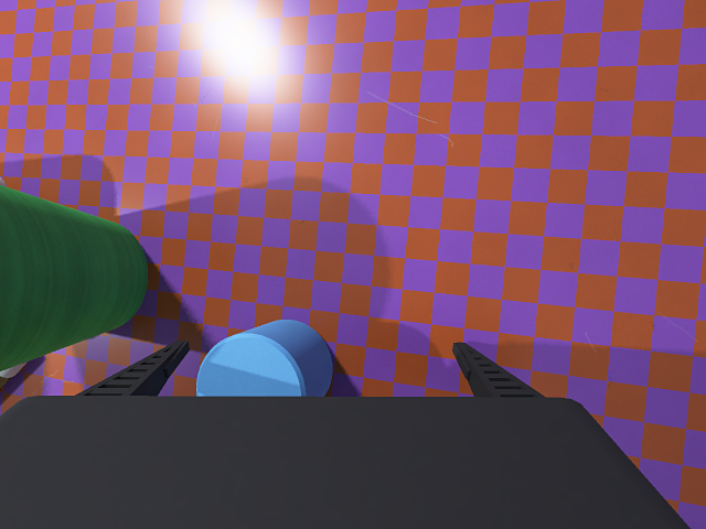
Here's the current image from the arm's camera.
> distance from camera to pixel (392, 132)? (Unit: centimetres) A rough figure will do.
15 cm from the camera.
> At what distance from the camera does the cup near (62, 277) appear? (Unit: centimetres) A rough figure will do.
Maybe 13 cm.
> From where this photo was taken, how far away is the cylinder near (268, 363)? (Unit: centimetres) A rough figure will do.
It's 12 cm away.
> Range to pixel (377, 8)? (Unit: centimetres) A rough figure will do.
About 15 cm.
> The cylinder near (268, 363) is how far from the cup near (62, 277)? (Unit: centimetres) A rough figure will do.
That's roughly 8 cm.
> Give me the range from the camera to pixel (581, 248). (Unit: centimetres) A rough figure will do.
14 cm or so.
